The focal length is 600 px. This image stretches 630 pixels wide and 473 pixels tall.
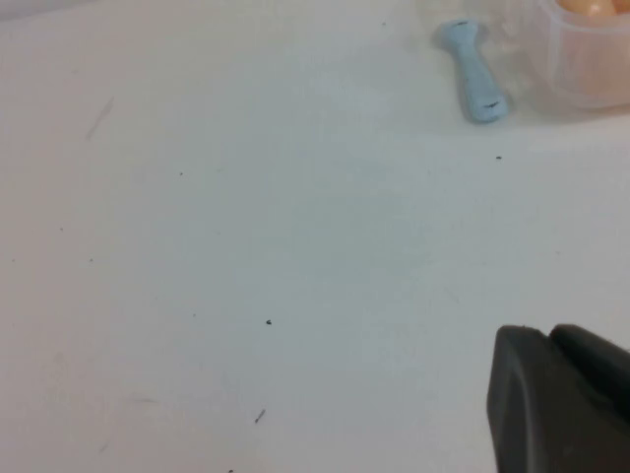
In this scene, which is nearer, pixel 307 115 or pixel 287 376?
pixel 287 376

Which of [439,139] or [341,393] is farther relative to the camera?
[439,139]

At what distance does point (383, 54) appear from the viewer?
0.518 meters

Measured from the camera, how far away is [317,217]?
368mm

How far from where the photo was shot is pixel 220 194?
1.345ft

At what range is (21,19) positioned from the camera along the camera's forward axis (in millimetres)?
844

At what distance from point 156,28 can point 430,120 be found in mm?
413

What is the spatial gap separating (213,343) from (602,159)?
244 millimetres

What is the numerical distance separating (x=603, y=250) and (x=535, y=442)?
0.823 feet

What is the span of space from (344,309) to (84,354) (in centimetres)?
14.2

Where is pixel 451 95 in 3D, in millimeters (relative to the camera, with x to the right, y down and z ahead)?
(98, -108, 442)

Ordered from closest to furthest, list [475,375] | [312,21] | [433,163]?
[475,375] < [433,163] < [312,21]

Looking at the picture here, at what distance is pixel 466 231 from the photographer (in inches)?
13.02

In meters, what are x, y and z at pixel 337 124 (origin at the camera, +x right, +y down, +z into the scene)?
(0.015, -0.088, 0.447)

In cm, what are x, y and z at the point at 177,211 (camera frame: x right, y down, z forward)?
(-9.4, -2.1, 40.6)

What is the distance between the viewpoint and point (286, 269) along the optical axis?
1.111ft

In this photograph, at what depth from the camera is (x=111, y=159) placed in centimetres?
48.1

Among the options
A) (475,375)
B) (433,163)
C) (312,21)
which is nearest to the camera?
(475,375)

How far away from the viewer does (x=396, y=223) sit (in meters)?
0.348

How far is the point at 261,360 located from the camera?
0.293 meters

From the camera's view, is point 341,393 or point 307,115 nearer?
point 341,393

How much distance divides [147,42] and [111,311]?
1.374 feet

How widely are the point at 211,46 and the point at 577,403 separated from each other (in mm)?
597
